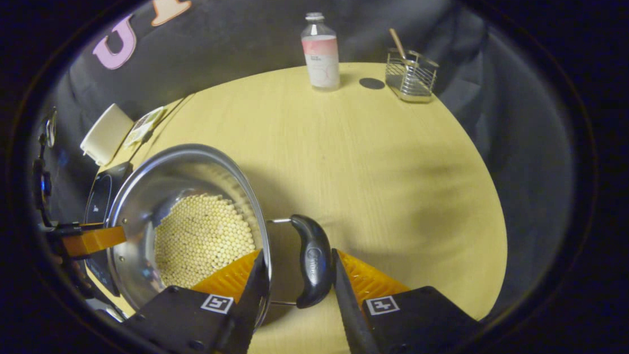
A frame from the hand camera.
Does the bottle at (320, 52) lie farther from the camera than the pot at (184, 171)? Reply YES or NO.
YES

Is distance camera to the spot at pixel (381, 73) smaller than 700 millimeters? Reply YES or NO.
YES

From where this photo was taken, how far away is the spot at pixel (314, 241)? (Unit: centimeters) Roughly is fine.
About 12 centimeters.

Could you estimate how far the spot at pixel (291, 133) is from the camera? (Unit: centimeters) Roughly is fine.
The spot at pixel (291, 133) sits about 27 centimeters away.

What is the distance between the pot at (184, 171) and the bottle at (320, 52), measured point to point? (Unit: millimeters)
Straight line: 299 millimeters.

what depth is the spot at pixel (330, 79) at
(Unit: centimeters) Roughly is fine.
Estimated at 30 centimeters.

